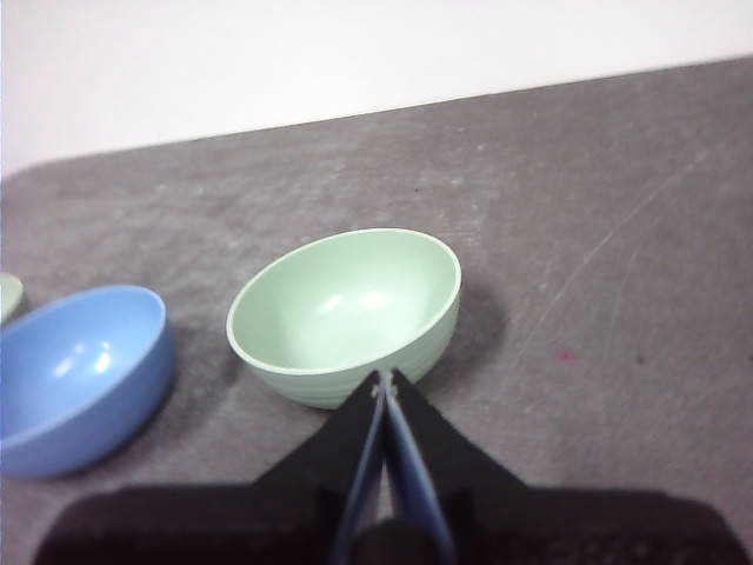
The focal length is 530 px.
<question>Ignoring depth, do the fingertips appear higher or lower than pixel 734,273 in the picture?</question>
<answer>The fingertips are lower in the picture.</answer>
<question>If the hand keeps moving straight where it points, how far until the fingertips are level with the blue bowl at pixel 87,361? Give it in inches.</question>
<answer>8.3 in.</answer>
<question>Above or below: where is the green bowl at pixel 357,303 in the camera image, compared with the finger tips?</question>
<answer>In the camera image, the green bowl at pixel 357,303 is above the finger tips.</answer>
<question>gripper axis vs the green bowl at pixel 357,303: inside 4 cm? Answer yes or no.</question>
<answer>No</answer>
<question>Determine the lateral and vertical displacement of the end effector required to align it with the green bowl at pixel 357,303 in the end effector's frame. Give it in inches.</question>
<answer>Shift 0.8 in left and 2.9 in down.</answer>
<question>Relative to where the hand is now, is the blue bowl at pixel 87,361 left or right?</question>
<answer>Confirmed: left.</answer>
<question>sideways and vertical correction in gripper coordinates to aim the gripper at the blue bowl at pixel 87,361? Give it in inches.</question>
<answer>Shift 8.2 in left and 4.5 in down.</answer>
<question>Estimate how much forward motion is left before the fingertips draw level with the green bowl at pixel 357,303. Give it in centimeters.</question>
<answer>21.9 cm along the approach axis.</answer>
